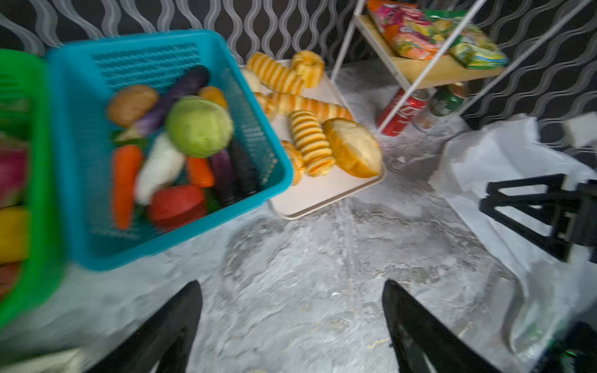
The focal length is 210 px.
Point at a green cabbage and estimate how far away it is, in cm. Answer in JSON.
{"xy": [200, 125], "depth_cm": 31.0}
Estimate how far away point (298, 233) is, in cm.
37.6
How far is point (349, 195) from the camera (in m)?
0.43
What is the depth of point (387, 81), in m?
0.63
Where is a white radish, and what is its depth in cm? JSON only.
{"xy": [160, 168], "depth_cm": 32.8}
